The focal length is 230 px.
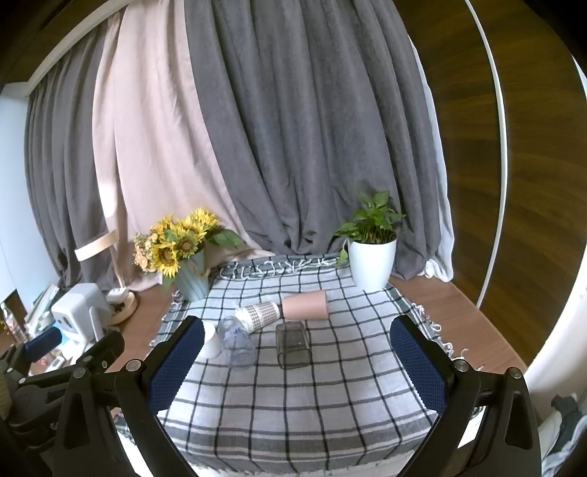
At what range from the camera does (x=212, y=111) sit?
1.884 feet

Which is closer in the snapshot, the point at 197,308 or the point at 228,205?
the point at 197,308

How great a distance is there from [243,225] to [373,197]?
0.458 meters

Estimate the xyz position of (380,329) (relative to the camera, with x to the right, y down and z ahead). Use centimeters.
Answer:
(19.9, 18.5, 48.2)

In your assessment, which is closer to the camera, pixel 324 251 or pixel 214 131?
pixel 214 131

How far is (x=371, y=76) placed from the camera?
48.1 cm

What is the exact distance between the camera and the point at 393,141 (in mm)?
532

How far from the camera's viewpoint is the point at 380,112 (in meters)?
0.528

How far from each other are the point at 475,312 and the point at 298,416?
520mm

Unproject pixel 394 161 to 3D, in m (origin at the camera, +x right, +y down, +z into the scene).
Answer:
(0.280, -0.257, 0.567)

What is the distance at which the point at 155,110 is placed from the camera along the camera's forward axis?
522 millimetres

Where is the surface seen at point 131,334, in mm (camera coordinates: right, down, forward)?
(-505, 256, 519)

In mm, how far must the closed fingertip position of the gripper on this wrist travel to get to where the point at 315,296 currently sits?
408

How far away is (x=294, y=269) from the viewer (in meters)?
0.772

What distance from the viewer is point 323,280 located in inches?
27.90

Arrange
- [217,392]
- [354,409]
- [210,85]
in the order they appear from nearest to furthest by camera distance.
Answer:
1. [354,409]
2. [217,392]
3. [210,85]

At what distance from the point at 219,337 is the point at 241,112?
61.1cm

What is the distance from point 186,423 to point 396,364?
0.424 meters

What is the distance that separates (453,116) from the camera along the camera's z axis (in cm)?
43.6

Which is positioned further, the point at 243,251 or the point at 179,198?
the point at 243,251

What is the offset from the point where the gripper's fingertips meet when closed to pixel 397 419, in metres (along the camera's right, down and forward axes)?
(0.169, 0.245, 0.142)

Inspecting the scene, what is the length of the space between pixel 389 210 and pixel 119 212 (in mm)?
931

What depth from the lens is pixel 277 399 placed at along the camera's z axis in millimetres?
349

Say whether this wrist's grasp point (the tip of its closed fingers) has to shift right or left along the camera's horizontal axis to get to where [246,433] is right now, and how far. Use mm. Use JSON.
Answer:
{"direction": "left", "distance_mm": 86}

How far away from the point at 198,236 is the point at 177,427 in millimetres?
475

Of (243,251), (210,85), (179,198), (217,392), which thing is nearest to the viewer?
(217,392)

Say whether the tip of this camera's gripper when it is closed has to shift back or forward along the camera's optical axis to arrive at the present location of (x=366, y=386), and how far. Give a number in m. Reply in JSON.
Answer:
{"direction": "forward", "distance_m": 0.223}
